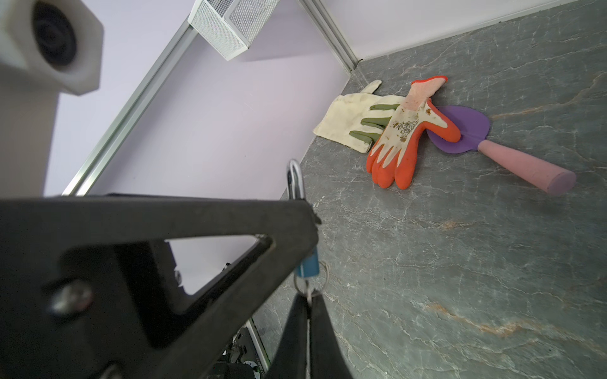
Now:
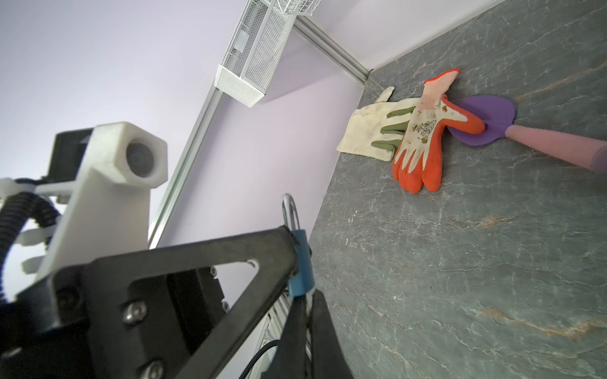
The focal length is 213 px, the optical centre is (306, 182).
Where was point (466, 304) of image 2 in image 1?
[414, 297]
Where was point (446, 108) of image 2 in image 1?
[429, 111]
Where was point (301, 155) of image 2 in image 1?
[275, 129]
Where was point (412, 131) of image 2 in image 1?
[392, 127]
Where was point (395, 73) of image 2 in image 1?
[385, 68]
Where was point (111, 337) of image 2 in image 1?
moved
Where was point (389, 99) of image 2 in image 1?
[374, 92]
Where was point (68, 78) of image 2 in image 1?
out of view
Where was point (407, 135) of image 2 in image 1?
[386, 131]
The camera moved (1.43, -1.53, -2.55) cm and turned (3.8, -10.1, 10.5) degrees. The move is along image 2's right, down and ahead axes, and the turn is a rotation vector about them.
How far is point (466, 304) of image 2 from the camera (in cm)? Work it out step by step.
Match in image 1: (414, 297)
Lens distortion: small, but non-square pixels can throw off triangulation
Estimated depth ≈ 26.5 cm
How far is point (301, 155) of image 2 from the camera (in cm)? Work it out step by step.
Match in image 1: (275, 129)
Lens distortion: small
Corrected for the turn = (275, 129) rotated by (-3.8, 10.1, -10.5) degrees = (305, 147)
Disparity in y = 147 - 155 = -8 px, too small to triangulate
Estimated depth ≈ 66.2 cm
